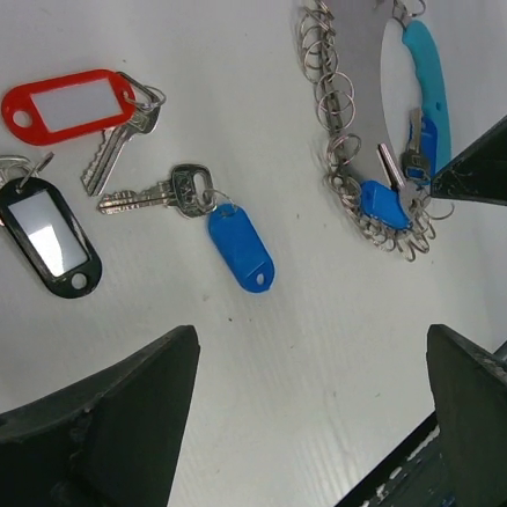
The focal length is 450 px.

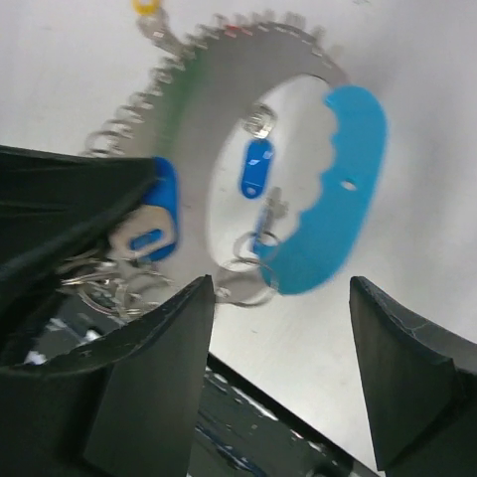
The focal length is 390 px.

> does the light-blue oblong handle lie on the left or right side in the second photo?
right
